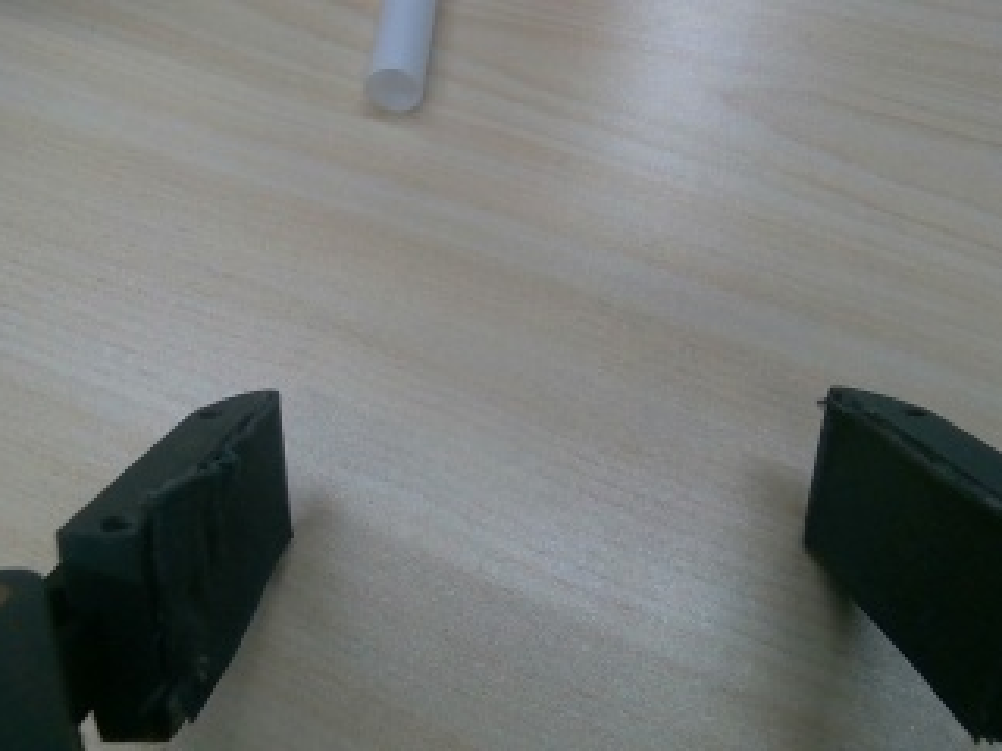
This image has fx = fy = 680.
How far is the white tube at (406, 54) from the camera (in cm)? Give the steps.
Actual span ~ 1.2 cm
Edge pixels: (375, 50), (427, 58)
Span in the image = sqrt((427 - 375)**2 + (58 - 50)**2) = 53 px
Distance from the camera = focal length * actual span / span in the image = 680 * 1.2 / 53 = 15.4 cm
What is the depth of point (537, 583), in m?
0.101
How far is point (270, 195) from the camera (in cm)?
13.9
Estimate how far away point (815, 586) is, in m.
0.101
